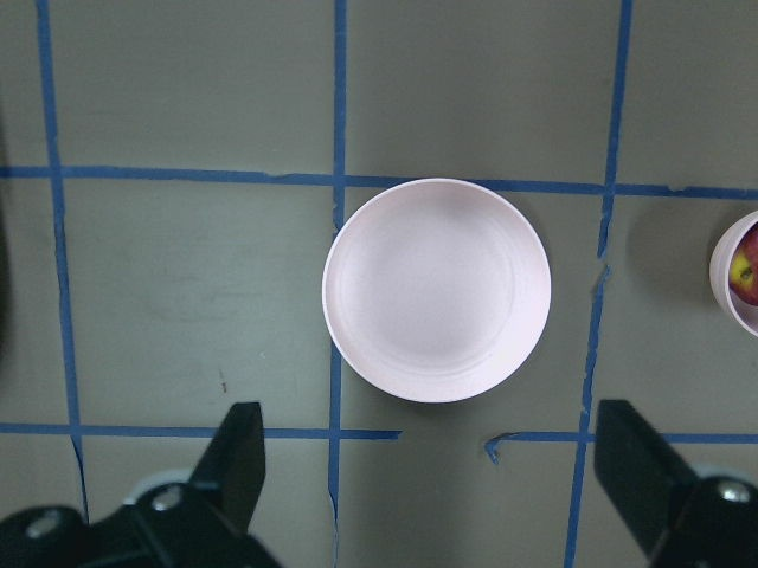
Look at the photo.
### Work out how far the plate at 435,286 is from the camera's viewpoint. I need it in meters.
I'd say 0.498m.

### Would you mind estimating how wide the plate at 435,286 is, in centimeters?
Close to 19.7cm.

